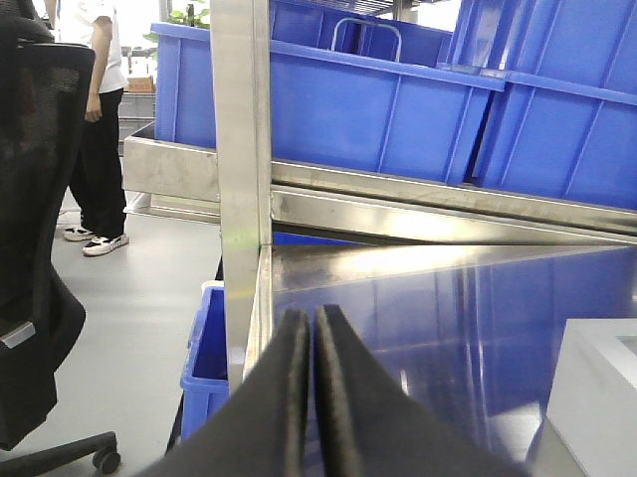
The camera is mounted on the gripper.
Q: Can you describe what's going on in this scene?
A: A shiny metal workstation fills much of the view, with blue plastic bins on a raised metal shelf and another blue bin lower down. A black chair is at the left edge, and behind it stands a person in dark trousers and a white top. A pale box-like object sits at the lower right, and dark blurry gripper fingers reach in from the bottom.
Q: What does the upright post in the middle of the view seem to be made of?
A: Shiny metal, likely steel.
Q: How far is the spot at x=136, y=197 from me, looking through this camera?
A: roughly 0.685 m
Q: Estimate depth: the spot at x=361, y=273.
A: roughly 0.564 m
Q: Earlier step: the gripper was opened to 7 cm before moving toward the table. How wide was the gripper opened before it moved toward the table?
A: The gripper was opened to 7 cm.
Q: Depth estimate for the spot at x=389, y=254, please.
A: roughly 0.613 m
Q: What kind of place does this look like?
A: It looks like an indoor workspace with metal-framed workstations and blue plastic bins.
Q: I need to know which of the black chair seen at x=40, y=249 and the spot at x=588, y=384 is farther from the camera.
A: the black chair seen at x=40, y=249
